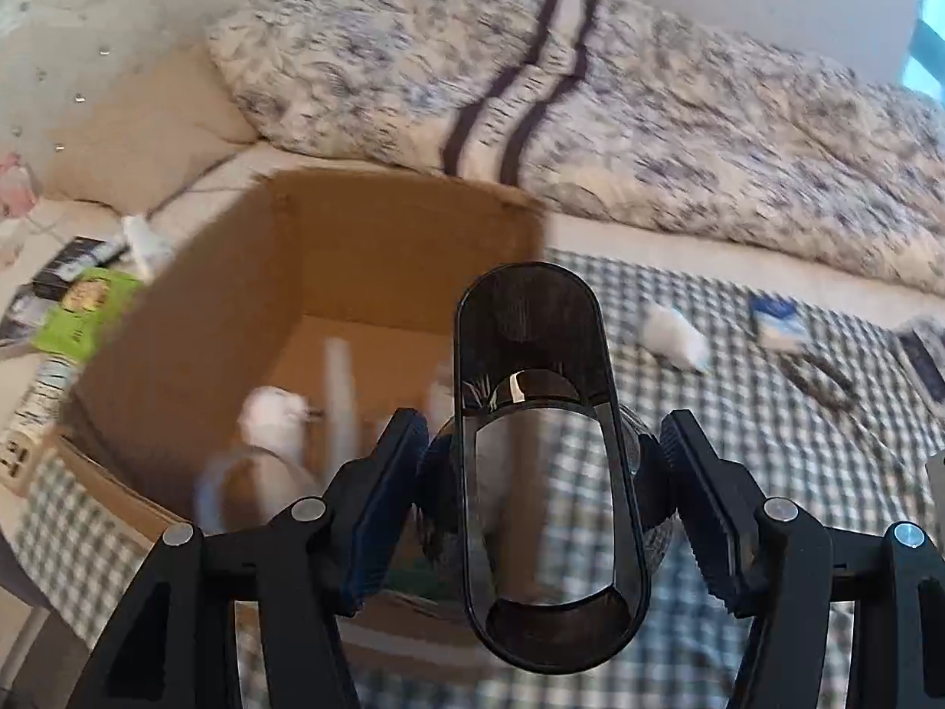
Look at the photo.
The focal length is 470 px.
Would the small white packet be narrow enough to fit between fingers spread 0.02 m apart?
a. Yes
b. No
Answer:
b
If the robot picked up the small white packet, which horizontal direction would it need to carry it to reach the cardboard box at (377,264)?
a. right
b. left
Answer:
b
Horizontal position check: is the checked cloth at (712,385) right or left of the cardboard box at (377,264) in the image?
a. left
b. right
Answer:
b
